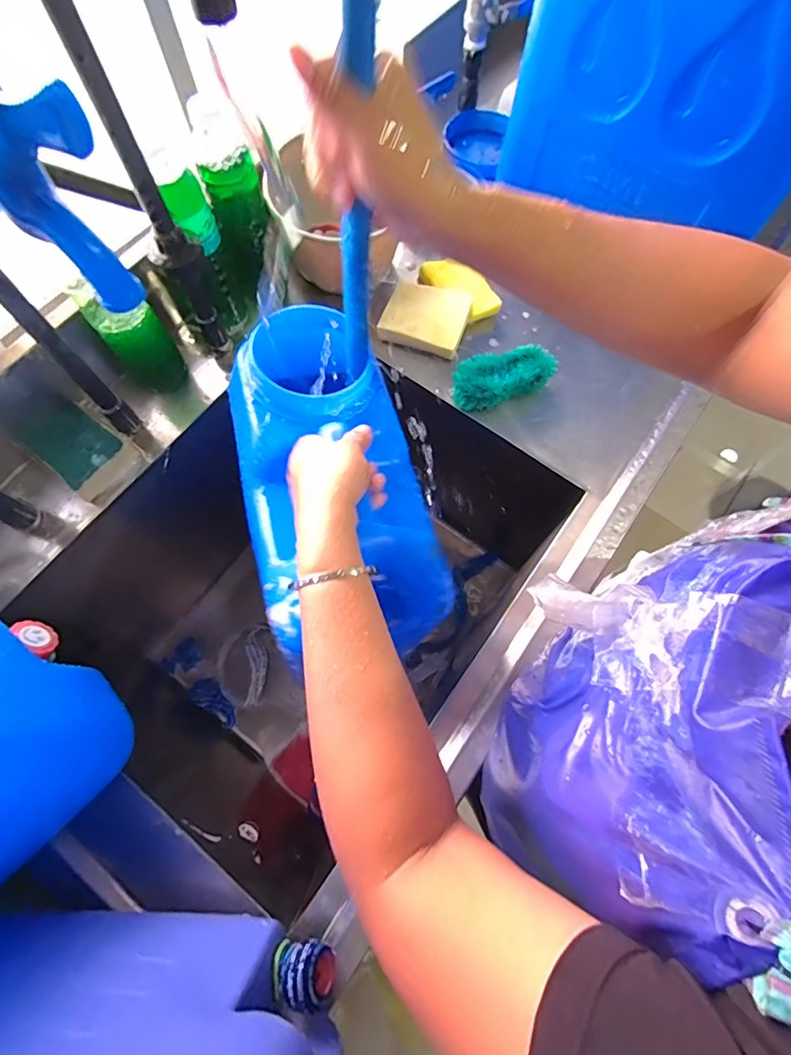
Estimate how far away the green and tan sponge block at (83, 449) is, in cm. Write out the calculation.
Edge pixels: (20, 400), (119, 484)
True span ≈ 14.8 cm
Apparent span = √((119 - 20)² + (484 - 400)²) = 130 px
Focal length ≈ 470 px
Depth = focal length × true span / apparent span = 470 × 14.8 / 130 = 53.5 cm
